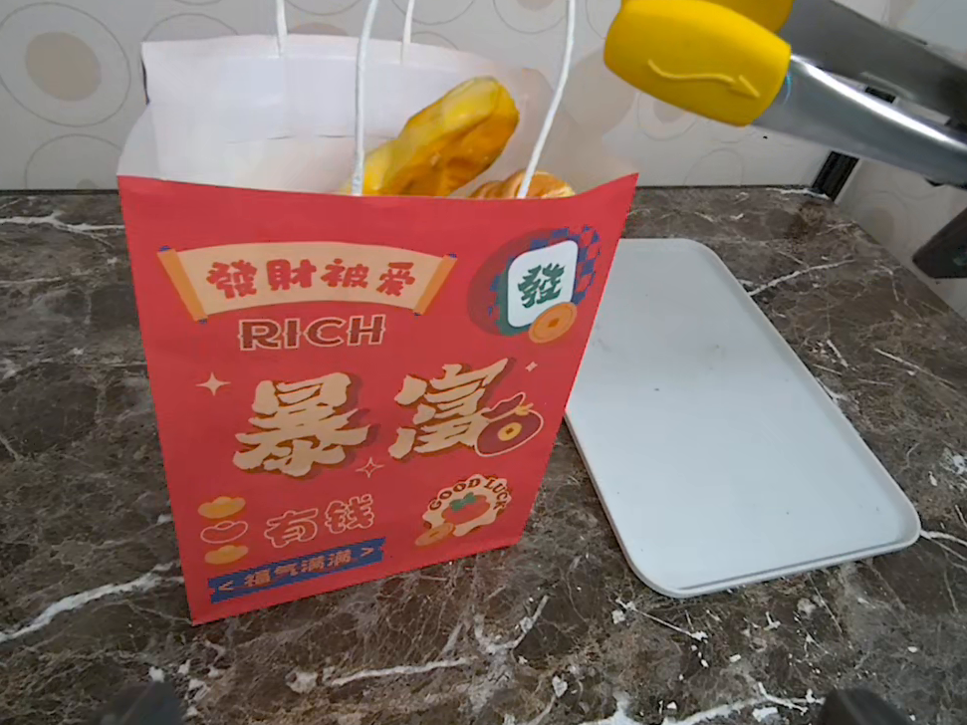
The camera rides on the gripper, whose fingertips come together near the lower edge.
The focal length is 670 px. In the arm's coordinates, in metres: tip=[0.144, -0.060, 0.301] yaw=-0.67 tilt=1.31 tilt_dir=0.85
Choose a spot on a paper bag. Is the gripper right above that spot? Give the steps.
Paper bag: at (367, 405)
Spot straight below the gripper: below the picture
Error right in the picture: about -0.036 m
Error up in the picture: about 0.190 m
Picture right, in the arm's axes = (cos(yaw), sin(yaw)) = (cos(-0.67), sin(-0.67)) = (0.784, -0.621)
Picture up, in the arm's axes = (-sin(yaw), cos(yaw)) = (0.621, 0.784)
Move = error right * picture right + error up * picture up = -0.036 * (0.784, -0.621) + 0.190 * (0.621, 0.784) = (0.090, 0.171) m
Goal = tip + move = (0.144, -0.060) + (0.090, 0.171) = (0.234, 0.111) m
Length of the move = sqrt(0.090^2 + 0.171^2) = 0.193 m
Lined up (within 0.02 m)? 0.193 >= 0.02, so no
